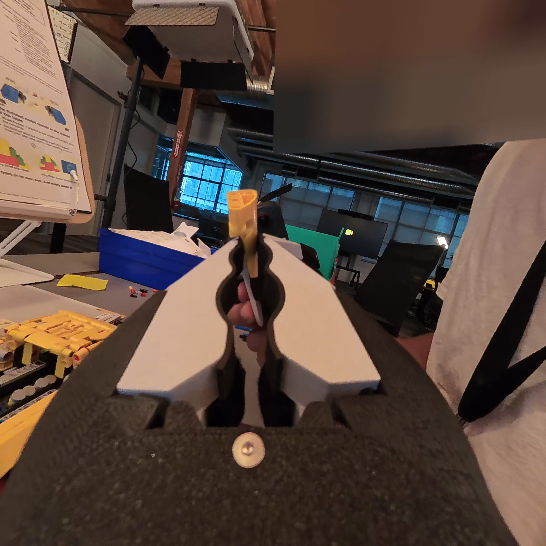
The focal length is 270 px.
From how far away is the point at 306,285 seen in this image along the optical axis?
99mm

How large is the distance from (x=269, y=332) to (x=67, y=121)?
25.51 inches

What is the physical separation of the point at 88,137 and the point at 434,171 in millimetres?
5952

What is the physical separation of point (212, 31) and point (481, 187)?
73.9 cm

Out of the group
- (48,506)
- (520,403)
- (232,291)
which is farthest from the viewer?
(520,403)

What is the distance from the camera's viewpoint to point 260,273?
0.140m

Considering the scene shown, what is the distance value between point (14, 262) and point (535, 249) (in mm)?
797

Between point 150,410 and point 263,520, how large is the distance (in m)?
0.031

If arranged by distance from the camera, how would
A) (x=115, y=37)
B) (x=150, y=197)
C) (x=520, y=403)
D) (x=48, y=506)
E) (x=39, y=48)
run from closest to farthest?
1. (x=48, y=506)
2. (x=520, y=403)
3. (x=39, y=48)
4. (x=150, y=197)
5. (x=115, y=37)

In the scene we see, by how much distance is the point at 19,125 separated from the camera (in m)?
0.395

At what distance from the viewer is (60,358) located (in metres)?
0.197

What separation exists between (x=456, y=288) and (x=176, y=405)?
0.990ft

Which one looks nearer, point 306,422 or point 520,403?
point 306,422

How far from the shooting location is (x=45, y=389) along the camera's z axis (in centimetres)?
19.1

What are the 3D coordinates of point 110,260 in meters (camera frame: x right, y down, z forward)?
(-0.384, -0.030, 0.601)

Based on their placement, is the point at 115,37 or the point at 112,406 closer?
the point at 112,406

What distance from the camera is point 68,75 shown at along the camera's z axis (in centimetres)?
351.7

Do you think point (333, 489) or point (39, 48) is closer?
point (333, 489)

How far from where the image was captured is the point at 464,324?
0.264m

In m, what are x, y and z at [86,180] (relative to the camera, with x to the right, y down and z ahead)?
(-0.381, -0.189, 0.511)

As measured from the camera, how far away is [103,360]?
68 mm

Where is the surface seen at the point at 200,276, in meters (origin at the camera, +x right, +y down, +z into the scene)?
(-0.028, 0.001, 0.101)

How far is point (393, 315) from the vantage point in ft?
3.875
